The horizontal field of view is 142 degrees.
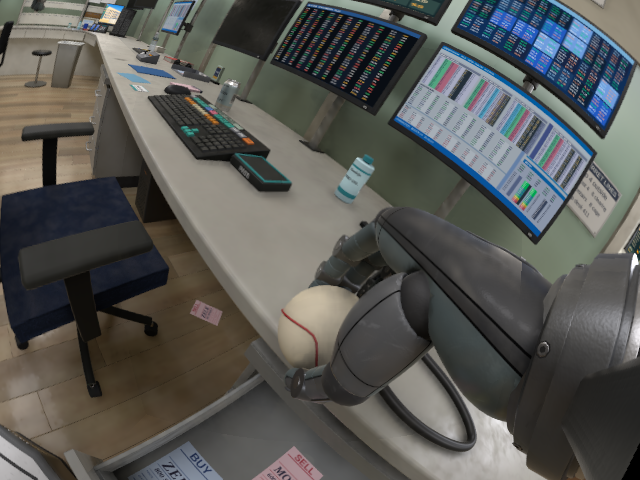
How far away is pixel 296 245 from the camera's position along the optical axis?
1.306 feet

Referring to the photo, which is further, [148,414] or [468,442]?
[148,414]

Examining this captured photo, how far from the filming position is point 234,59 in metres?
1.376

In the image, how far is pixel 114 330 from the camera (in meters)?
0.701

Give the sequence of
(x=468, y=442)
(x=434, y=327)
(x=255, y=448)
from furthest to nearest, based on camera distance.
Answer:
1. (x=255, y=448)
2. (x=468, y=442)
3. (x=434, y=327)

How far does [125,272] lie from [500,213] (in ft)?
3.819

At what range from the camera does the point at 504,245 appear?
2.555 ft

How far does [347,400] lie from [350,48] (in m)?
0.903

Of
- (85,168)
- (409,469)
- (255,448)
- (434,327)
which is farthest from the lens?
(85,168)

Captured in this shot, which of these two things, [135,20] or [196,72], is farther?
[135,20]

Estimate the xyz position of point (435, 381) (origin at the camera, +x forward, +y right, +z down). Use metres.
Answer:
(0.303, 0.164, 0.201)

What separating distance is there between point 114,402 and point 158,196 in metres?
0.985

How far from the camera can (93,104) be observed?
5.852 feet

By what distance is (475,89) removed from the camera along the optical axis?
51.0 cm

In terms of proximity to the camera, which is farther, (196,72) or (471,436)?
(196,72)

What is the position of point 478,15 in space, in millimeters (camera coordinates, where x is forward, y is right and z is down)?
(433, 452, -641)

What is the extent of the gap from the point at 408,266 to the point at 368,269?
11.3 centimetres

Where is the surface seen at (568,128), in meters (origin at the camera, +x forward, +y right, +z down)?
(0.388, 0.628, -0.282)

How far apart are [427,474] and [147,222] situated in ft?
4.914

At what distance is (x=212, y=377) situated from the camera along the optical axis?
809mm

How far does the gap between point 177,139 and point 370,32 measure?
0.664 meters

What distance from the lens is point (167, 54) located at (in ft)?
6.092

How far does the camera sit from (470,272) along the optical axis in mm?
67
